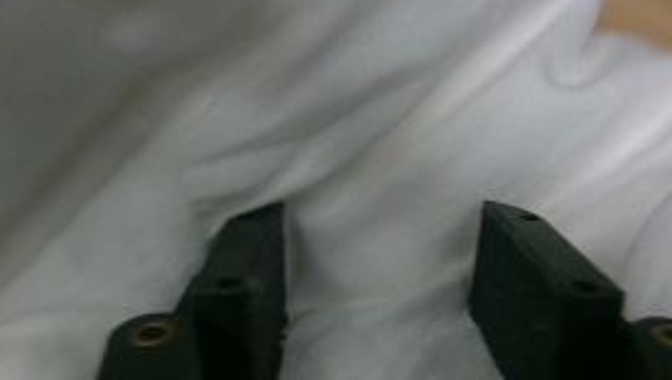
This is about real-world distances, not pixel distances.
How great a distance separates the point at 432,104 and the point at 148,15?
77 mm

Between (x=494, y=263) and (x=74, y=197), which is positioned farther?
(x=74, y=197)

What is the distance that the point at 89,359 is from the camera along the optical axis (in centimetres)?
10.4

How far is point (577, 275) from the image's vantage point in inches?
2.96

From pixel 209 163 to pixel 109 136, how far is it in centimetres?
3.3

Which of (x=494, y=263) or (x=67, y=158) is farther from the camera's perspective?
(x=67, y=158)

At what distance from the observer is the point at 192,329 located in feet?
0.228

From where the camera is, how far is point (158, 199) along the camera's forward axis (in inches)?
4.78

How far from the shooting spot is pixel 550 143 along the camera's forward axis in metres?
0.128

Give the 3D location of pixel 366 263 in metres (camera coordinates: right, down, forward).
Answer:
(0.007, 0.016, 0.116)

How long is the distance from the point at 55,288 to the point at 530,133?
0.114 meters

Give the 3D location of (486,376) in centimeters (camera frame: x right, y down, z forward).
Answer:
(2.8, 3.5, 9.7)

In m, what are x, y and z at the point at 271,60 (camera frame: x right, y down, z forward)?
(-0.016, -0.032, 0.133)

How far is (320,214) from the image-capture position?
11.9 centimetres

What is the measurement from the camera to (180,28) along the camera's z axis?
5.51 inches

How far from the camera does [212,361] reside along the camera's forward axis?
2.88 inches

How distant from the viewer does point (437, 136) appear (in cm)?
12.7

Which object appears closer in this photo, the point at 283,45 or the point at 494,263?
the point at 494,263

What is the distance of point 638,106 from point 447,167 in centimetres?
5.3
